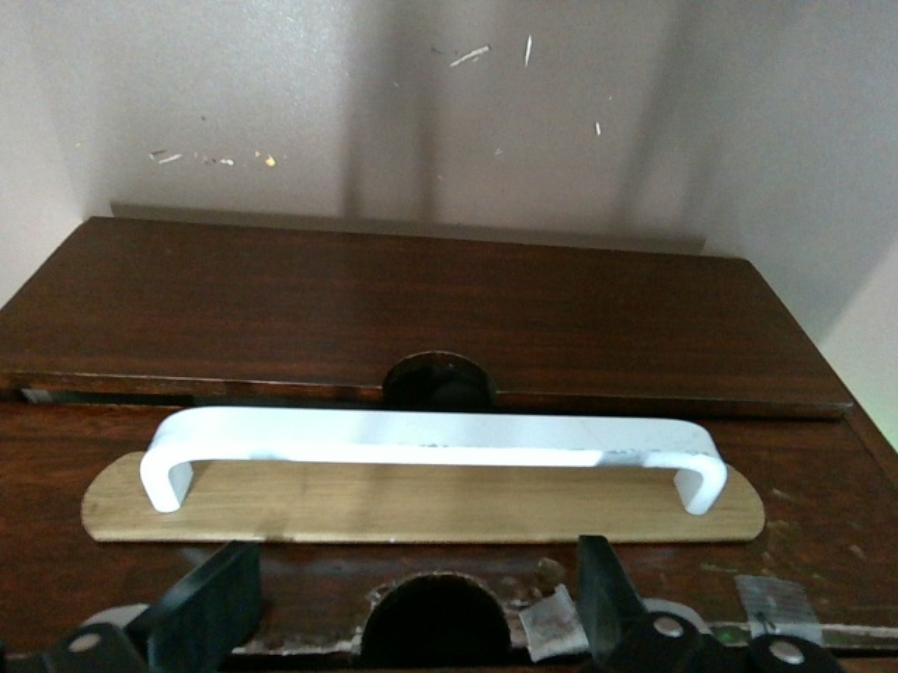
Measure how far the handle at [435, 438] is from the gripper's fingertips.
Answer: about 4.3 centimeters
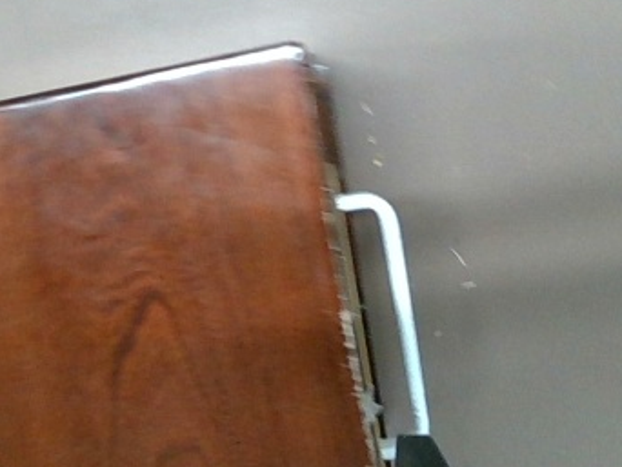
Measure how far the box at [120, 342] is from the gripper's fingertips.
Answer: about 22.5 centimeters
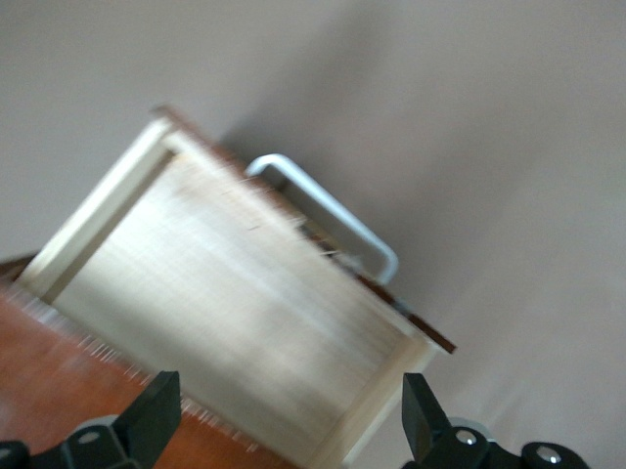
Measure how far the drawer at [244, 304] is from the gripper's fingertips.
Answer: about 21.2 centimeters
